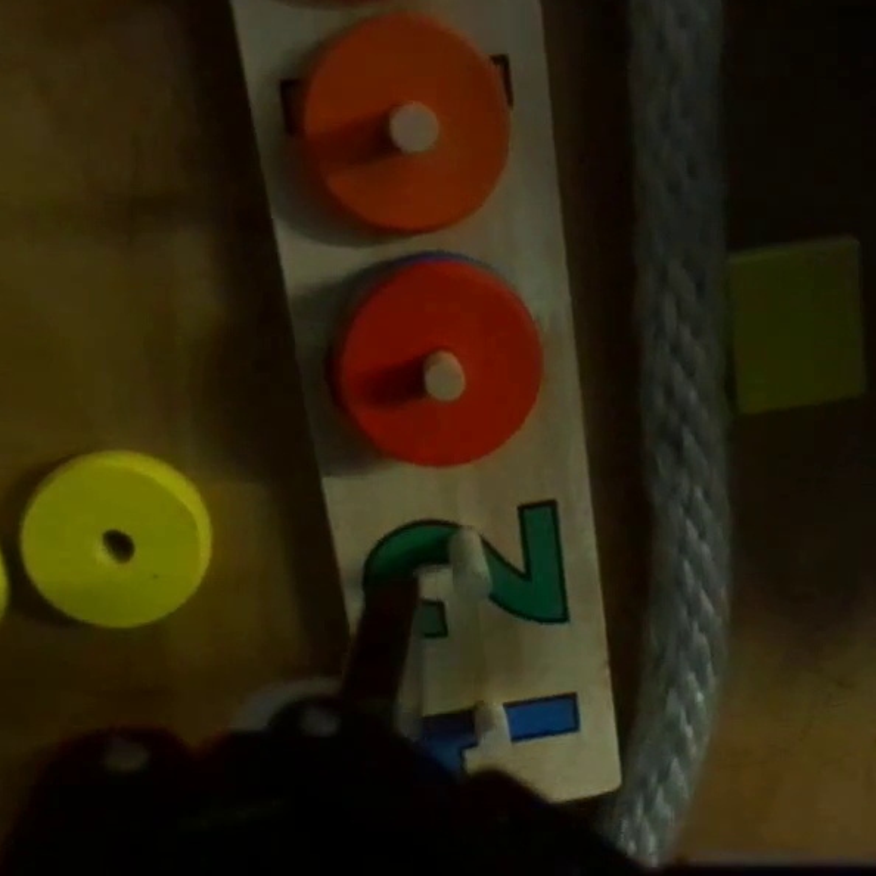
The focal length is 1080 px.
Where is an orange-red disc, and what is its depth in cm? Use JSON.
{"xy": [438, 313], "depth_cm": 18.7}
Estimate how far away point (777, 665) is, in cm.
25.1
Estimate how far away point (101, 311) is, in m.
0.207
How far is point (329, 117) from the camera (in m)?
0.183
